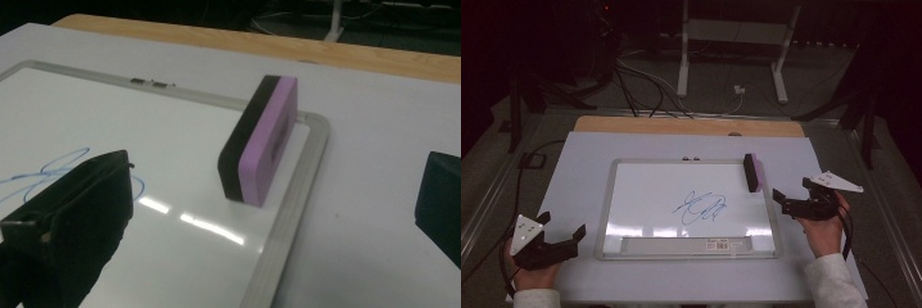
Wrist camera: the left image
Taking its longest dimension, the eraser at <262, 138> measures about 11.3cm.
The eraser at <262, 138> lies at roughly 20.6cm from the camera.
